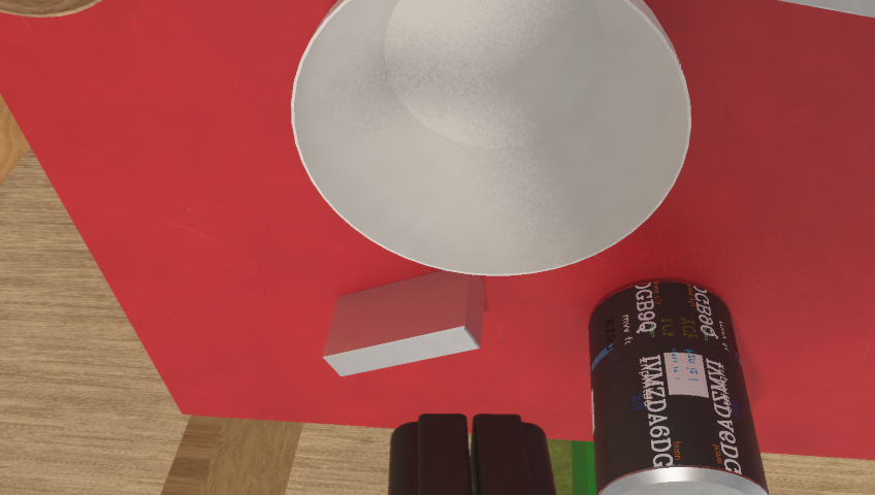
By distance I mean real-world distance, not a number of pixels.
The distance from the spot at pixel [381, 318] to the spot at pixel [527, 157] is 12.2 cm.
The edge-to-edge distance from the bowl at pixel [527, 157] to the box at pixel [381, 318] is 5.6 cm.
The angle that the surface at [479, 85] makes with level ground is 0 deg.
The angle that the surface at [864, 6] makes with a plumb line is 90 deg.
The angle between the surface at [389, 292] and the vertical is 0 deg.
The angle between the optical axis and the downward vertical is 47 deg.
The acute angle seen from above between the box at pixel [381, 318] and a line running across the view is 26 deg.
